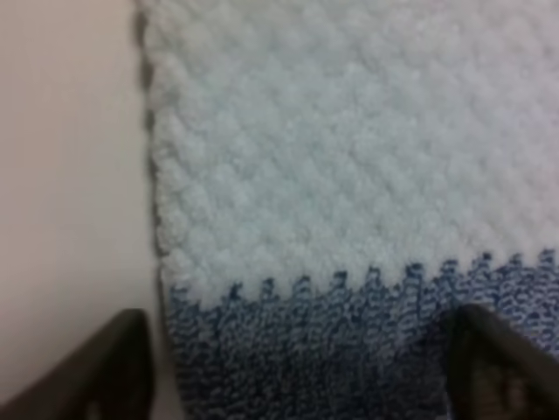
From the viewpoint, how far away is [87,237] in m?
0.113

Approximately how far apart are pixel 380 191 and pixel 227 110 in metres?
0.035

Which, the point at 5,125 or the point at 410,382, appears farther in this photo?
the point at 410,382

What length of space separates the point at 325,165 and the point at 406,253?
1.09 inches

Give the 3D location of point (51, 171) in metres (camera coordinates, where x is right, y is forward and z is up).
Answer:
(-0.046, 0.108, 0.008)

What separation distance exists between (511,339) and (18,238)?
97 mm

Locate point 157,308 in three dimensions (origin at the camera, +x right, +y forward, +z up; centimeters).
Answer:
(-2.8, 12.1, -2.2)

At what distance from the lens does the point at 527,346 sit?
0.302ft

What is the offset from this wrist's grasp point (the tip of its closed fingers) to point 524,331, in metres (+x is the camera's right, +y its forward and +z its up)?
(0.056, 0.009, 0.001)

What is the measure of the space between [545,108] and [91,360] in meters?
0.102

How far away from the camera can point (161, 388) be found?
0.123 metres

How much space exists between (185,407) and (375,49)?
0.083 meters

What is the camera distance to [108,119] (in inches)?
4.25

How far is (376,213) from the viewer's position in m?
0.111

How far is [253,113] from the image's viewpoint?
10.0cm

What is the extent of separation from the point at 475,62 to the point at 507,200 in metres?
0.031

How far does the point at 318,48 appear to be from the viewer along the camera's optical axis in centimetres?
10.1

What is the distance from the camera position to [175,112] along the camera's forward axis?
3.93 inches

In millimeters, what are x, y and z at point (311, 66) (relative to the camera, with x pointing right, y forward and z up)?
(6, 101, 27)

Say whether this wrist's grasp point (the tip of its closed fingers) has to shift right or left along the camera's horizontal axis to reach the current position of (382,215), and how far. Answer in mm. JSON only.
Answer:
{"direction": "right", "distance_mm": 19}

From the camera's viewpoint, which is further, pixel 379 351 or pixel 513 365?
pixel 379 351

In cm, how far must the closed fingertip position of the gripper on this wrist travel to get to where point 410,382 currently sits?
3.0

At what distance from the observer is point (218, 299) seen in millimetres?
107
